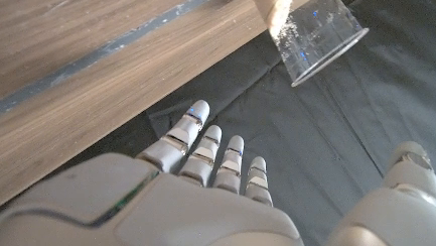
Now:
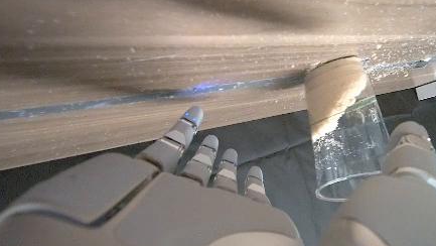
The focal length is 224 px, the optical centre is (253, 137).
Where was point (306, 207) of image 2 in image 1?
[303, 116]
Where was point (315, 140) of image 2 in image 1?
[276, 37]
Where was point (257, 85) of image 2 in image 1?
[199, 3]
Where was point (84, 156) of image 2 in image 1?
[86, 155]
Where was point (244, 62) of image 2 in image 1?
out of view
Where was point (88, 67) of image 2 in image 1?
[18, 29]
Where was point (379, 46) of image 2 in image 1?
out of view
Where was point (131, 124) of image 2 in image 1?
[106, 96]
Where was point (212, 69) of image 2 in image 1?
out of view
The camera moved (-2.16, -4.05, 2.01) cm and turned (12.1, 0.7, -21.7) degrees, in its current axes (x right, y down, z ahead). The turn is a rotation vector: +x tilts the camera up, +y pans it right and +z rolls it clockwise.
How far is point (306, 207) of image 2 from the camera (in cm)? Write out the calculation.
In image 1: (303, 116)
Lens distortion: small, but non-square pixels can throw off triangulation
Estimated depth ≈ 55.9 cm
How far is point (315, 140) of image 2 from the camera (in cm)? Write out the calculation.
In image 1: (276, 37)
Lens distortion: small, but non-square pixels can throw off triangulation
Estimated depth ≈ 24.4 cm
